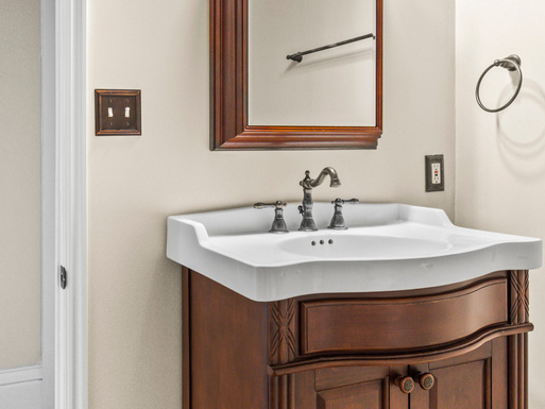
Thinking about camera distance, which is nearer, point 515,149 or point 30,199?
point 515,149

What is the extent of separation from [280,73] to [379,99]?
34 centimetres

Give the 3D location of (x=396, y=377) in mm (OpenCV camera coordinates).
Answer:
(249, 357, 1295)

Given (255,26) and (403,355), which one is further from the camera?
(255,26)

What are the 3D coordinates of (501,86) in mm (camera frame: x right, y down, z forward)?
(665, -349, 1902)

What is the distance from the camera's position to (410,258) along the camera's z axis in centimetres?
122

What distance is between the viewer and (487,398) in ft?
4.69

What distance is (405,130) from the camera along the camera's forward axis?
1.94 m

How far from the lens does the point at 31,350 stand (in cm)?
239

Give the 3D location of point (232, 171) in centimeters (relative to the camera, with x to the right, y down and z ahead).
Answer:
(-11, -9, 163)

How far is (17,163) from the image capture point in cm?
233

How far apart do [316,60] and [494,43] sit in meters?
0.56

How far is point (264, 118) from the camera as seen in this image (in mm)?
1650

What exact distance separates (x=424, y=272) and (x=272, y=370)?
36 centimetres

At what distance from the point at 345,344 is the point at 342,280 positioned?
5.5 inches

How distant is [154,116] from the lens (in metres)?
1.50

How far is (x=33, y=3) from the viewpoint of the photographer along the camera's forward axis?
233 cm

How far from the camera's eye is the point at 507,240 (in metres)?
1.41

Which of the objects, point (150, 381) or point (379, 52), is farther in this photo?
point (379, 52)

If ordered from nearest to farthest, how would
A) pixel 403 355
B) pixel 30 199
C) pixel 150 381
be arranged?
pixel 403 355, pixel 150 381, pixel 30 199

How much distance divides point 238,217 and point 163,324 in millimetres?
342

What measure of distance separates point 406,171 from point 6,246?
1.55 m

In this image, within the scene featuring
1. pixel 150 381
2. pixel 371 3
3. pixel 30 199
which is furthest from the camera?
pixel 30 199
